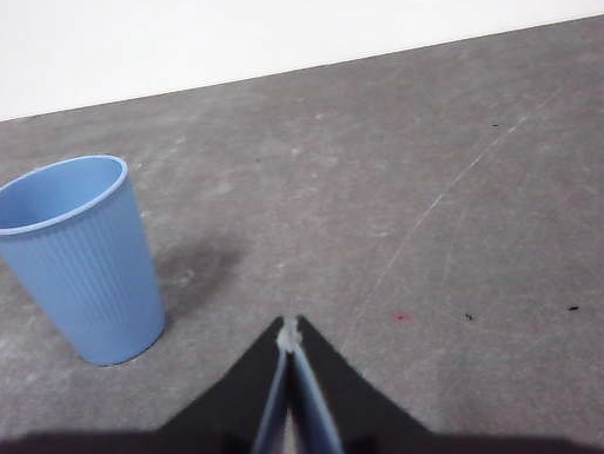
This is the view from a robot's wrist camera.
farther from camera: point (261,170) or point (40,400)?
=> point (261,170)
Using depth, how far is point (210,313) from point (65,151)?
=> 43.0 centimeters
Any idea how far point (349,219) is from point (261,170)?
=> 13.5 centimeters
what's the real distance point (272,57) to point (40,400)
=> 56.9 centimeters
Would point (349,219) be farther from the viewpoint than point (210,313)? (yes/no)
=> yes
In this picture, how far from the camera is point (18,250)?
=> 25.8 centimeters
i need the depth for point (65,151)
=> 66.4 centimeters
